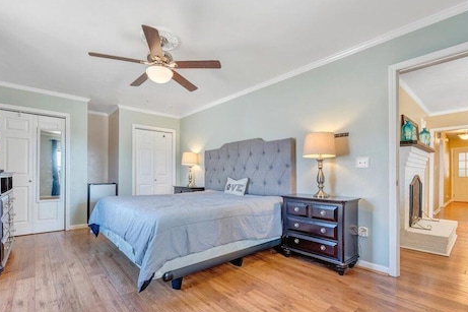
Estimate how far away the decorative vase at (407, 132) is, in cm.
343.0
